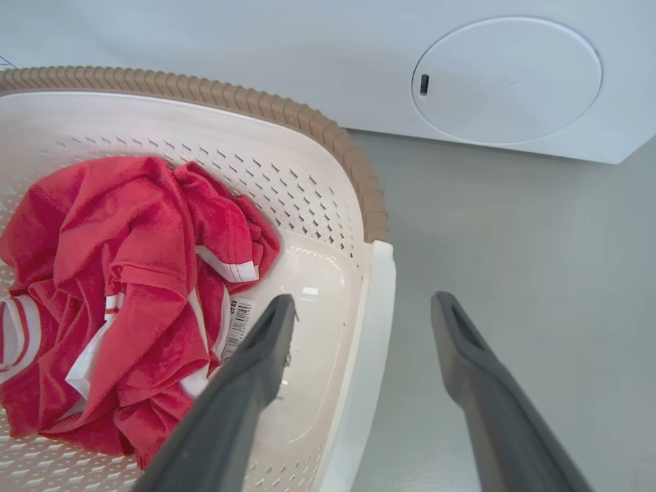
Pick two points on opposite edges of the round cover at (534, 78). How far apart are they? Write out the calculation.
Physical size ≈ 9.6 cm
Edge pixels: (413, 84), (601, 76)
Apparent size = √((601 - 413)² + (84 - 76)²) = 188 px
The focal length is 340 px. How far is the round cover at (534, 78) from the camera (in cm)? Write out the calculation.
Depth = focal length · physical size / apparent size = 340 · 9.6 / 188 = 17.4 cm
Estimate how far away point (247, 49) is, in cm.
21.1
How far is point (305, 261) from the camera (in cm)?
27.1
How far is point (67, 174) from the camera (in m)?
0.22
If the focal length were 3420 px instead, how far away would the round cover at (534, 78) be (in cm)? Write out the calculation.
Depth = focal length · physical size / apparent size = 3420 · 9.6 / 188 = 174.6 cm
